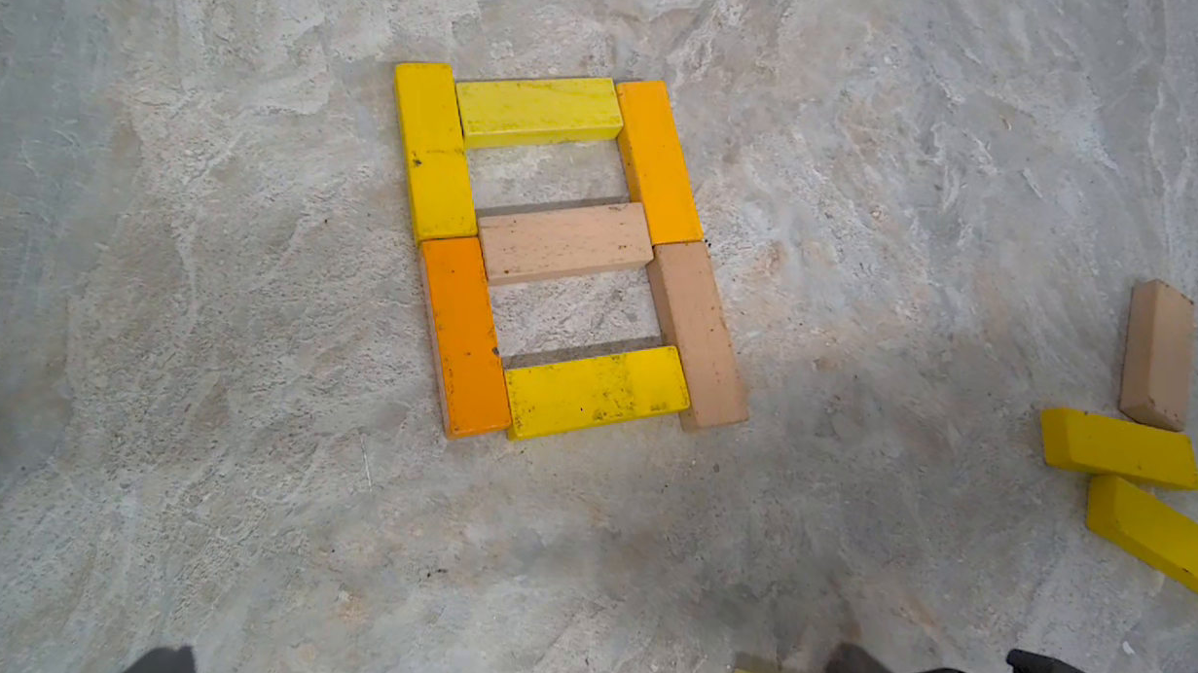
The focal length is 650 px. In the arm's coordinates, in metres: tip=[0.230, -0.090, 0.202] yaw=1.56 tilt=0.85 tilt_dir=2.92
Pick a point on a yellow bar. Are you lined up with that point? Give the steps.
Yellow bar: at (587, 393)
Going straight down, the gripper lands at: (396, 596)
Error right in the image ~ 0.081 m
Error up in the image ~ 0.080 m
Image right, in the arm's axes = (cos(yaw), sin(yaw)) = (cos(1.56), sin(1.56)) = (0.011, 1.000)
Image up, in the arm's axes = (-sin(yaw), cos(yaw)) = (-1.000, 0.011)
Move = error right * image right + error up * image up = 0.081 * (0.011, 1.000) + 0.080 * (-1.000, 0.011) = (-0.079, 0.082) m
Goal = tip + move = (0.230, -0.090) + (-0.079, 0.082) = (0.151, -0.008) m
Length of the move = sqrt((-0.079)**2 + 0.082**2) = 0.114 m
Lined up (within 0.02 m)? 0.114 >= 0.02, so no
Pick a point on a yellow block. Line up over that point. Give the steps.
Yellow block: at (1132, 518)
Going straight down, the gripper lands at: (396, 596)
Error right in the image ~ 0.390 m
Error up in the image ~ 0.031 m
Image right, in the arm's axes = (cos(yaw), sin(yaw)) = (cos(1.56), sin(1.56)) = (0.011, 1.000)
Image up, in the arm's axes = (-sin(yaw), cos(yaw)) = (-1.000, 0.011)
Move = error right * image right + error up * image up = 0.390 * (0.011, 1.000) + 0.031 * (-1.000, 0.011) = (-0.027, 0.390) m
Goal = tip + move = (0.230, -0.090) + (-0.027, 0.390) = (0.203, 0.300) m
Length of the move = sqrt((-0.027)**2 + 0.390**2) = 0.391 m
Lined up already (within 0.02 m)? 0.391 >= 0.02, so no
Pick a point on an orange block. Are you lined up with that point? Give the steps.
Orange block: at (470, 376)
Going straight down, the gripper lands at: (396, 596)
Error right in the image ~ 0.027 m
Error up in the image ~ 0.084 m
Image right, in the arm's axes = (cos(yaw), sin(yaw)) = (cos(1.56), sin(1.56)) = (0.011, 1.000)
Image up, in the arm's axes = (-sin(yaw), cos(yaw)) = (-1.000, 0.011)
Move = error right * image right + error up * image up = 0.027 * (0.011, 1.000) + 0.084 * (-1.000, 0.011) = (-0.084, 0.028) m
Goal = tip + move = (0.230, -0.090) + (-0.084, 0.028) = (0.146, -0.062) m
Length of the move = sqrt((-0.084)**2 + 0.028**2) = 0.089 m
Lined up (within 0.02 m)? 0.089 >= 0.02, so no
